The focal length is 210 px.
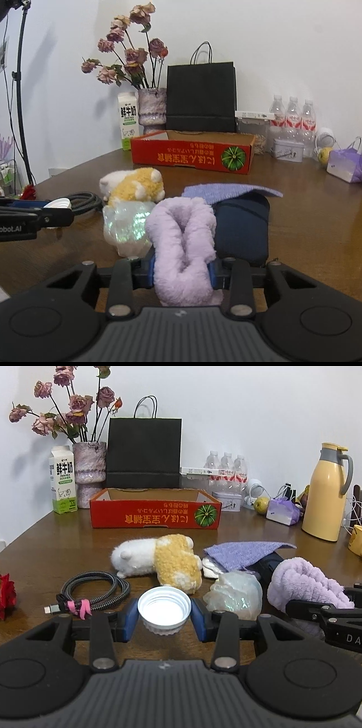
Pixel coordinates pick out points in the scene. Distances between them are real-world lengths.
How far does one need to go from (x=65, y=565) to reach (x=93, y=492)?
1.422 feet

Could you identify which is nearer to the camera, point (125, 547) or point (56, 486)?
point (125, 547)

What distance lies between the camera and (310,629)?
0.17 metres

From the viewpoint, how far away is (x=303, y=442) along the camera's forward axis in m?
0.83

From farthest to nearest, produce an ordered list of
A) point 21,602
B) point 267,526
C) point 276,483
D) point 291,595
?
point 276,483 > point 267,526 > point 21,602 > point 291,595

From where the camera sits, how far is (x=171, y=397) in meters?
0.67

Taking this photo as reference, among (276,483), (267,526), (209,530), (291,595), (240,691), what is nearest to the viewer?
(240,691)

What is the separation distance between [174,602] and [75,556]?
27.0cm

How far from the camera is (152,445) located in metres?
0.64

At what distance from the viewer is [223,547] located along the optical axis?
1.140ft

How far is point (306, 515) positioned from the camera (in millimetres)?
600

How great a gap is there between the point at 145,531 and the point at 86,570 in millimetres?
210

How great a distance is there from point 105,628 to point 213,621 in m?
0.06

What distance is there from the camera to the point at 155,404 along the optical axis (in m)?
0.68

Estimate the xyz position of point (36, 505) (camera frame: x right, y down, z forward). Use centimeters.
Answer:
(-61.4, -18.6, 72.2)

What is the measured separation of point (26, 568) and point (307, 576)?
1.337 ft

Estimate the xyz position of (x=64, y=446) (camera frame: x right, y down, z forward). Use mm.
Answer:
(-389, -350, 568)

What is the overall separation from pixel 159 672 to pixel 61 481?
69.5 cm

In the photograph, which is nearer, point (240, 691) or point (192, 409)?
point (240, 691)

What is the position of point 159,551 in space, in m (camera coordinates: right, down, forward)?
(-0.029, 0.006, 0.278)

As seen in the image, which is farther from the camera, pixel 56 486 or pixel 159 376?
pixel 159 376

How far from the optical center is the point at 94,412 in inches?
25.08

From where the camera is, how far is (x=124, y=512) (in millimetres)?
481
